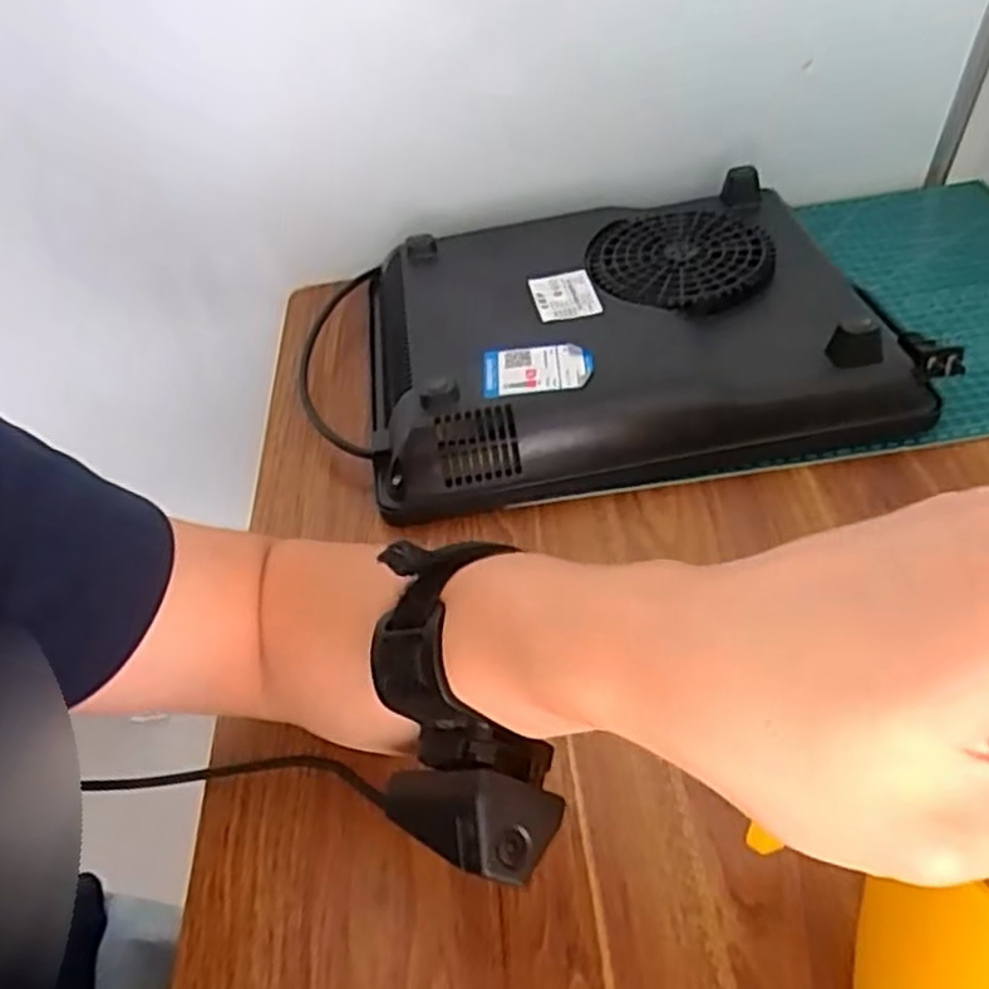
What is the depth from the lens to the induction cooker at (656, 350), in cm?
56.6
